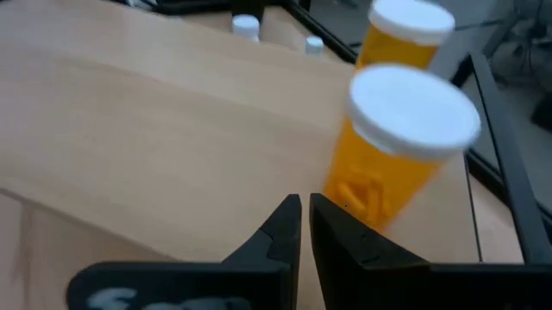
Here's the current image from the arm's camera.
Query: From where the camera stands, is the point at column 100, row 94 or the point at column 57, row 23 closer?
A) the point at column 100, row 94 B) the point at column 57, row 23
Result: A)
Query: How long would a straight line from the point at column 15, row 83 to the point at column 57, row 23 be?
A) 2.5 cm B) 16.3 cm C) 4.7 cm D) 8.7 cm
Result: D)
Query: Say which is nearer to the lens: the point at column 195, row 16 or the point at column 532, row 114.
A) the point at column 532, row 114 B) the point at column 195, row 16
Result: B)
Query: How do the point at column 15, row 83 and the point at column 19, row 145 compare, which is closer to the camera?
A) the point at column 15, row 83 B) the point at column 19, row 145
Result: B)
